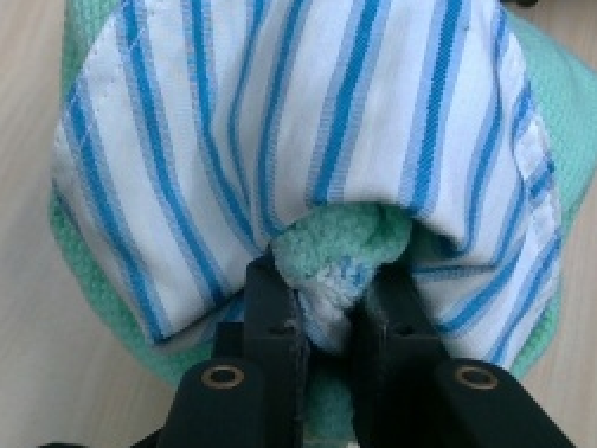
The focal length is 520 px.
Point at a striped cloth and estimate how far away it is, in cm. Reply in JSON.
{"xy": [292, 110], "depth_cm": 7.8}
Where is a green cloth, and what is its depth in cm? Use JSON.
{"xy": [328, 257], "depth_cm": 8.7}
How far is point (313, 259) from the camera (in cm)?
8.7
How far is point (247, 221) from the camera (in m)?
0.093
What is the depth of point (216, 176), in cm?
9.2
